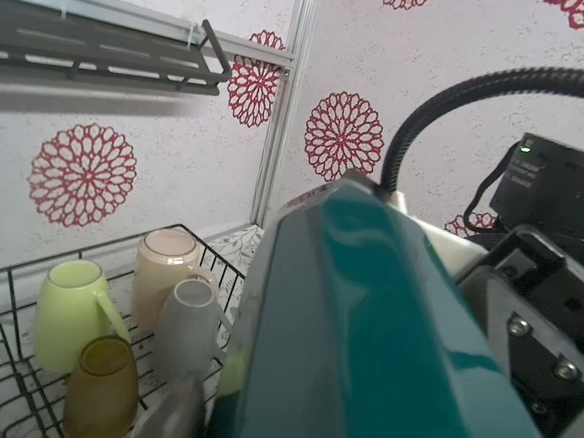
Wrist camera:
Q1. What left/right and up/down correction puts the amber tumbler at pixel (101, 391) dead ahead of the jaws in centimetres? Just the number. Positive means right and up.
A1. -18, -23

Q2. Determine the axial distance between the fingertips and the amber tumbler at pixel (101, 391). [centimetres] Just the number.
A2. 16

